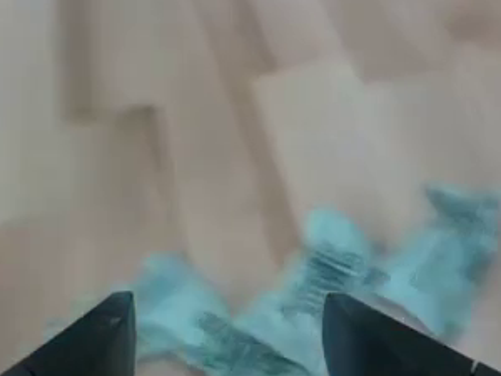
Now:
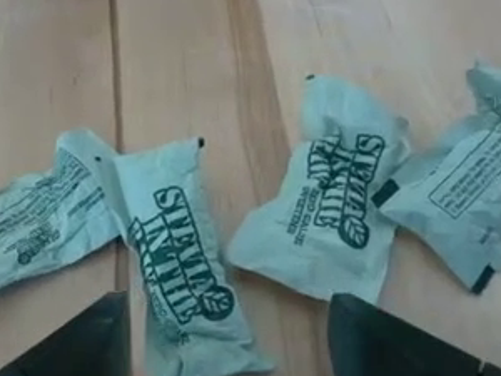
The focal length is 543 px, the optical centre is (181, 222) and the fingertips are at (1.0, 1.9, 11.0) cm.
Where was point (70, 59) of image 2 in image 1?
[133, 194]
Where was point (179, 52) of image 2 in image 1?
[214, 181]
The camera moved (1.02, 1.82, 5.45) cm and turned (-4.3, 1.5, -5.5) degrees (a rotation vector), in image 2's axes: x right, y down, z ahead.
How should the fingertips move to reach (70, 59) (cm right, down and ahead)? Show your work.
Same point in image 1: (133, 194)
Lens distortion: small
Corrected for the turn = (133, 194) rotated by (4.3, -1.5, 5.5) degrees = (123, 148)
Disparity in y = 148 - 59 = 89 px
Pixels from centre = 148 - 222 = -74 px
Depth = (focal length * move down - pixels from centre * move ahead) / disparity = (543 * 1.82 - (-74) * 5.45) / 89 = (988.26 - (-403.3)) / 89 = 1391.56 / 89 = 15.6 cm
Right of the camera = (x - centre x) * depth / focal length = (70 - 181) * 15.6 / 543 = -3.2 cm
Down from the camera = (y - centre y) * depth / focal length = (59 - 222) * 15.6 / 543 = -4.7 cm
Offset = (right, down, depth) - fingertips = (-3.2, -4.7, 15.6) - (1.0, 1.9, 11.0) = (-4.2, -6.6, 4.6) cm
Between the fingers? no
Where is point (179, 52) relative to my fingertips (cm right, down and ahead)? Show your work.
Same point in image 1: (214, 181)
Lens distortion: small
Corrected for the turn = (214, 181) rotated by (4.3, -1.5, 5.5) degrees = (206, 143)
Disparity in y = 143 - 52 = 91 px
Pixels from centre = 143 - 222 = -79 px
Depth = (focal length * move down - pixels from centre * move ahead) / disparity = (543 * 1.82 - (-79) * 5.45) / 91 = (988.26 - (-430.55)) / 91 = 1418.81 / 91 = 15.6 cm
Right of the camera = (x - centre x) * depth / focal length = (179 - 181) * 15.6 / 543 = -0.1 cm
Down from the camera = (y - centre y) * depth / focal length = (52 - 222) * 15.6 / 543 = -4.9 cm
Offset = (right, down, depth) - fingertips = (-0.1, -4.9, 15.6) - (1.0, 1.9, 11.0) = (-1.1, -6.8, 4.6) cm
Between the fingers? no
